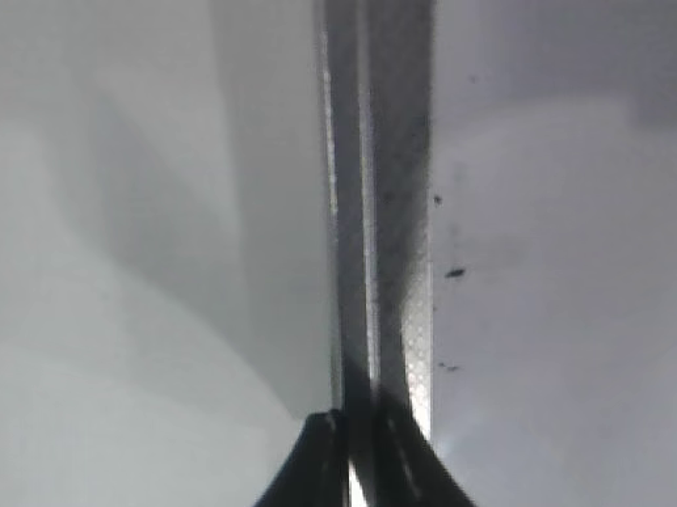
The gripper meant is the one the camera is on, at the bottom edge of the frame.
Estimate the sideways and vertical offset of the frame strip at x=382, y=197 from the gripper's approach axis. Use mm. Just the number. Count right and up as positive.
[+3, +52]
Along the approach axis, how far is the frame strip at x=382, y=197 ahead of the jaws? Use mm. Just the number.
8
